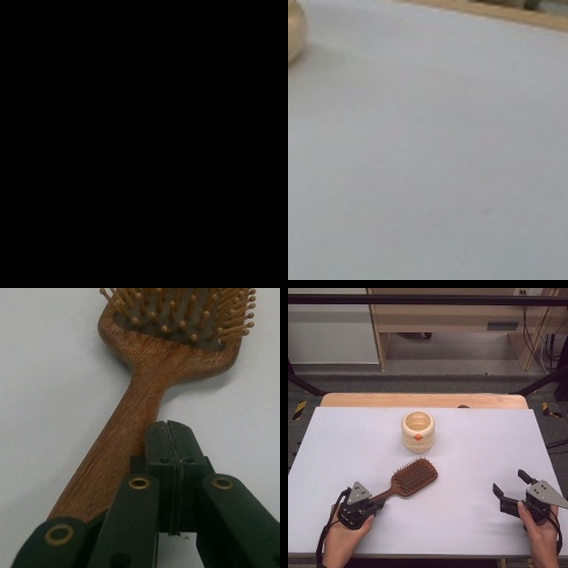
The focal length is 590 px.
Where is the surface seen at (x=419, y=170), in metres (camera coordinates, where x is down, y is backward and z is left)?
(0.013, -0.260, 0.004)

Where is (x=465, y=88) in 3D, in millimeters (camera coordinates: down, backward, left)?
(-29, -335, -21)

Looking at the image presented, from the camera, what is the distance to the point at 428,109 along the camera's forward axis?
12.25 inches

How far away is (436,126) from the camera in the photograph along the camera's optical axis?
29.6 centimetres

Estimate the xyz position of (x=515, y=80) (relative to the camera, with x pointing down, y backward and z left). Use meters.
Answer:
(-0.035, -0.346, -0.050)

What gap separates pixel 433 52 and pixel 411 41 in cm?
2.6

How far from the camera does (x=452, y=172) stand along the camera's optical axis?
259mm

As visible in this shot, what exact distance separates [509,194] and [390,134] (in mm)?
71

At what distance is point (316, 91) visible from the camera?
12.89 inches

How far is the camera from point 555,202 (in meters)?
0.241

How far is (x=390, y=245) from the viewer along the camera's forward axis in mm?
215

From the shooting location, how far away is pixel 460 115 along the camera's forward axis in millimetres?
306

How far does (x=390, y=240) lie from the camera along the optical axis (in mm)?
218

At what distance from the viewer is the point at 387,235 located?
0.724ft
